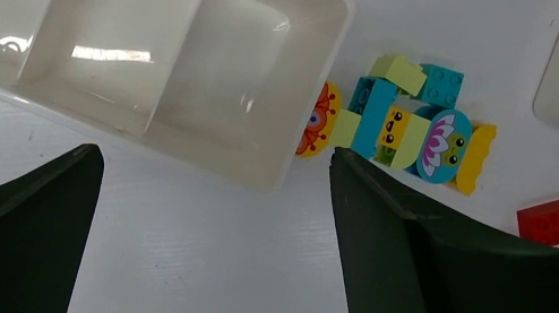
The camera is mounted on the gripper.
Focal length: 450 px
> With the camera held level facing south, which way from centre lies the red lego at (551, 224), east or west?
West.
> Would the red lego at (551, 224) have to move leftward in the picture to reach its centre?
Yes.
